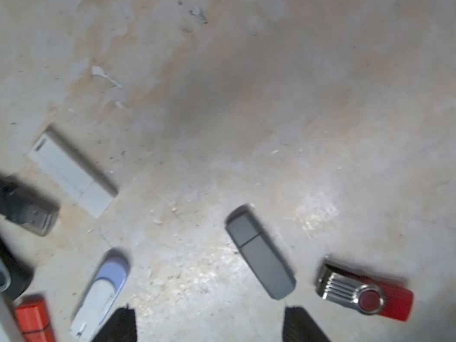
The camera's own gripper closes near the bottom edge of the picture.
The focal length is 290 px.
gripper advance to level with the grey drive at 259,251: 7.2 cm
distance from fingertips to the red swivel drive at 365,296: 13.1 cm
the white-and-lilac drive at 102,294 distance (gripper tips): 11.3 cm
